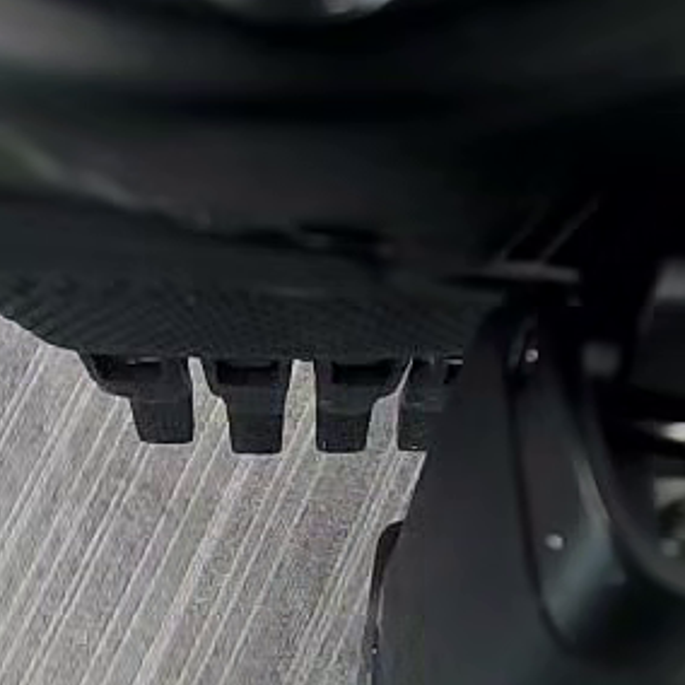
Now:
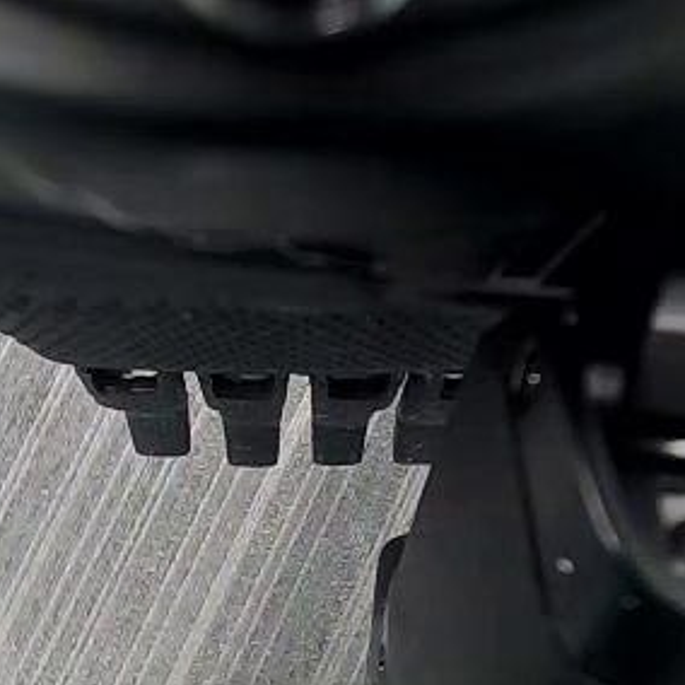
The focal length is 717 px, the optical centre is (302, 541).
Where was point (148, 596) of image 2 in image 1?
[77, 671]
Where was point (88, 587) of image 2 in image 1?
[16, 662]
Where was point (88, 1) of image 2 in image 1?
on the gripper
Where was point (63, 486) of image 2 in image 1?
out of view
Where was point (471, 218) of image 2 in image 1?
on the gripper
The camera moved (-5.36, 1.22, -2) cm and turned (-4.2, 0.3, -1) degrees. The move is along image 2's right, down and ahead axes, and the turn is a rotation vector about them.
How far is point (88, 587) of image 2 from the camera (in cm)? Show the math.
Same point in image 1: (16, 662)
Lens distortion: small
Without the rotation = (16, 662) rotated by (4.2, -0.3, 1) degrees = (13, 604)
Disparity in x = 13 - 88 = -75 px
Pixels from centre = 13 - 302 = -289 px
Depth = (focal length · move right - pixels from centre · move ahead) / disparity = (717 · (-5.36) - (-289) · (-2)) / (-75) = (-3843.12 - 578) / (-75) = -4421.12 / (-75) = 58.9 cm
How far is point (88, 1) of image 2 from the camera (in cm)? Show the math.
Same point in image 1: it moves with the camera, so can't triangulate
Depth by eye ≈ 3.6 cm
